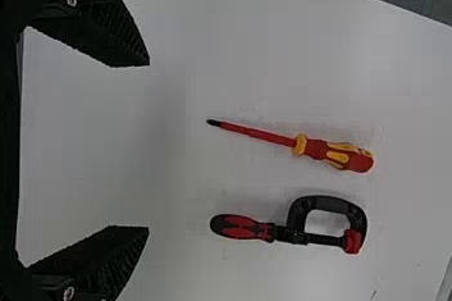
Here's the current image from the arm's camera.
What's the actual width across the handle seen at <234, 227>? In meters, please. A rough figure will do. About 0.02 m.
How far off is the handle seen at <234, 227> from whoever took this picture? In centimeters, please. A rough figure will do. Approximately 29 cm.
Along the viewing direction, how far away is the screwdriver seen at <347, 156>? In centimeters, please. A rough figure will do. The camera is 31 cm from the screwdriver seen at <347, 156>.
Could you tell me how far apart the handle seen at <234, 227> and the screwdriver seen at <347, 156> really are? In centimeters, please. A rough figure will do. Around 15 cm, point to point.
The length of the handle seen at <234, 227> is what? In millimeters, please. Looks like 72 mm.
